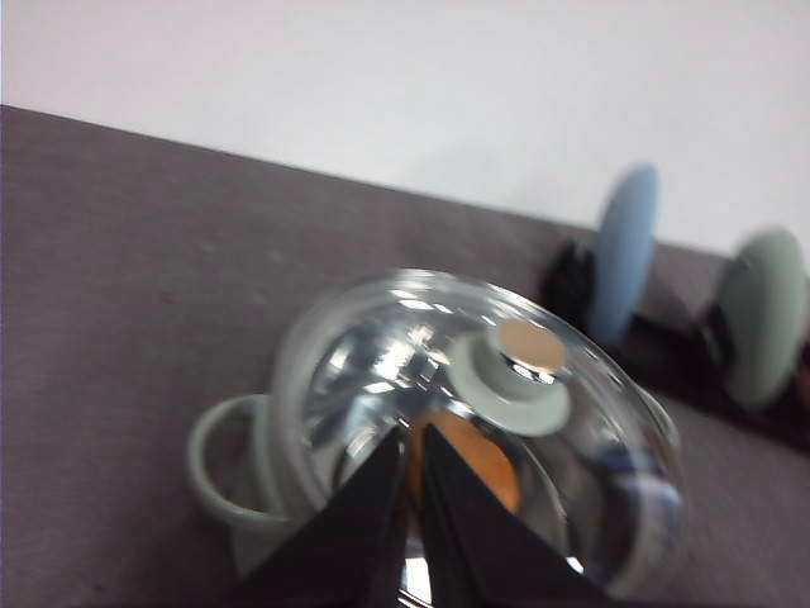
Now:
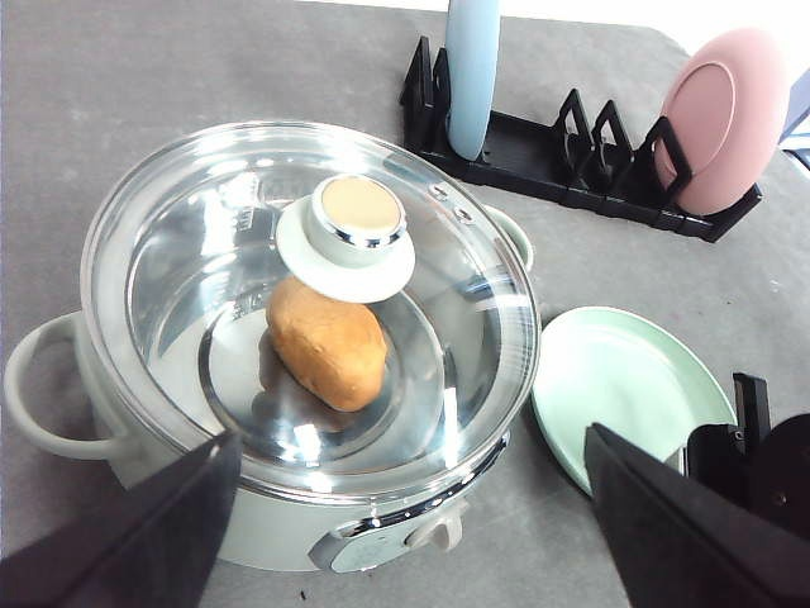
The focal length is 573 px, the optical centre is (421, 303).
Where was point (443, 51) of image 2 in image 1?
[591, 255]
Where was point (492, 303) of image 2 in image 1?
[631, 474]
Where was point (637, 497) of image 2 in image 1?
on the gripper
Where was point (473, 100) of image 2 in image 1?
[617, 294]
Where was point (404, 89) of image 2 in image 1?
[547, 281]
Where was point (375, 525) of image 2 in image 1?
out of view
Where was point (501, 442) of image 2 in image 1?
out of view
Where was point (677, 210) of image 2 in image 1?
out of view
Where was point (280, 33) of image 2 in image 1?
[445, 223]
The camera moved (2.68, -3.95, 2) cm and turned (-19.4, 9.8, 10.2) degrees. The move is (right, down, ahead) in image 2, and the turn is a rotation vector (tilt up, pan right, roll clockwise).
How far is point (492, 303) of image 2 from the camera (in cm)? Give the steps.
Same point in image 1: (631, 474)
Lens distortion: small
With the camera's turn undone = (631, 474) rotated by (19.4, -9.8, -10.2) degrees = (528, 244)
Disparity in y = 244 - 303 = -59 px
Pixels from centre = 244 - 303 = -59 px
Depth = (focal length · move down - pixels from centre · move ahead) / disparity = (573 · (-3.95) - (-59) · 2) / (-59) = (-2263.35 - (-118)) / (-59) = -2145.35 / (-59) = 36.4 cm
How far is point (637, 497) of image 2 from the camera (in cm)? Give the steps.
Same point in image 1: it moves with the camera, so can't triangulate
Depth ≈ 10.1 cm
